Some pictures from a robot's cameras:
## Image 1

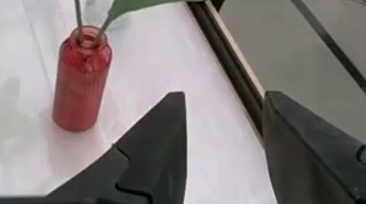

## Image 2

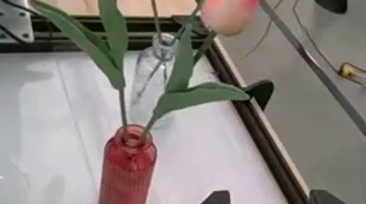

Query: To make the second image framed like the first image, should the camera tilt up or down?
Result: Down
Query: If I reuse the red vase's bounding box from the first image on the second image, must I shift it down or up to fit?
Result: Down
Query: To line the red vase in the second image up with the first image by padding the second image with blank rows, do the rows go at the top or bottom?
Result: Bottom
